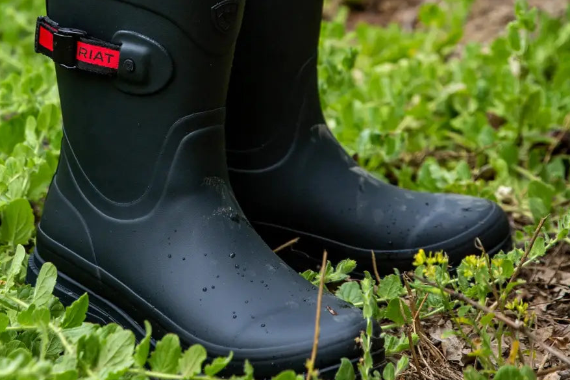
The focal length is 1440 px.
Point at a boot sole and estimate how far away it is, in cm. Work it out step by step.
Position in the image: (126, 321)
Opposite edges: (25, 279), (382, 369)
Span in the image = sqrt((382 - 25)^2 + (369 - 279)^2) = 368 px
Physical span ≈ 26.0 cm
Depth = focal length * physical span / span in the image = 1440 * 26.0 / 368 = 101.7 cm
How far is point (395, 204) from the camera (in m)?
1.111
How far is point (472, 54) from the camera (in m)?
1.463
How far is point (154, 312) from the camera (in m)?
0.974
